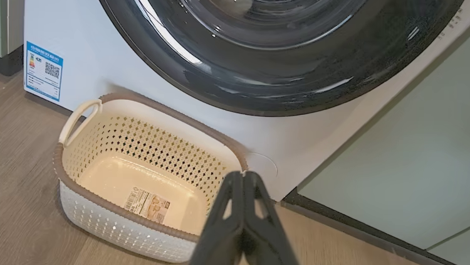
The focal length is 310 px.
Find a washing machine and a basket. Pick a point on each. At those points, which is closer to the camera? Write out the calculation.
Washing machine: at (268, 20), depth ≈ 45.4 cm
Basket: at (143, 161), depth ≈ 64.0 cm
Depths: 45.4 < 64.0
Closer to the camera: washing machine
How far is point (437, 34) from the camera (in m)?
0.377
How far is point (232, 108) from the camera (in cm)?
49.6
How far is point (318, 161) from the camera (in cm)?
62.2
